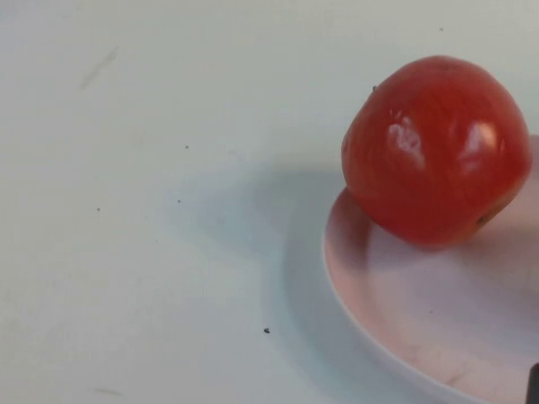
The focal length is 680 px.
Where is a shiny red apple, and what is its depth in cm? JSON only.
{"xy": [436, 151], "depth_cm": 27.3}
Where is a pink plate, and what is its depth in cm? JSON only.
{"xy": [464, 316], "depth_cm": 29.3}
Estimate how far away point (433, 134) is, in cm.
27.3
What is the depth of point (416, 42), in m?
0.51
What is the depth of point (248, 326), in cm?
29.3
